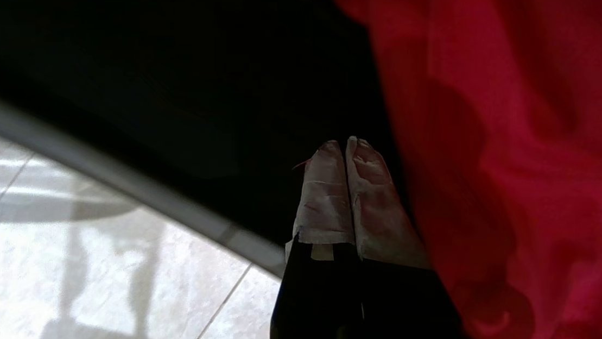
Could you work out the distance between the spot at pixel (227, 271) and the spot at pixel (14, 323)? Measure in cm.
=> Approx. 30.7 centimeters
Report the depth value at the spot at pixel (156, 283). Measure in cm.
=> Approx. 51.5 centimeters
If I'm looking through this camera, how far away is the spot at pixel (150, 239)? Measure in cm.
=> Approx. 51.4 centimeters
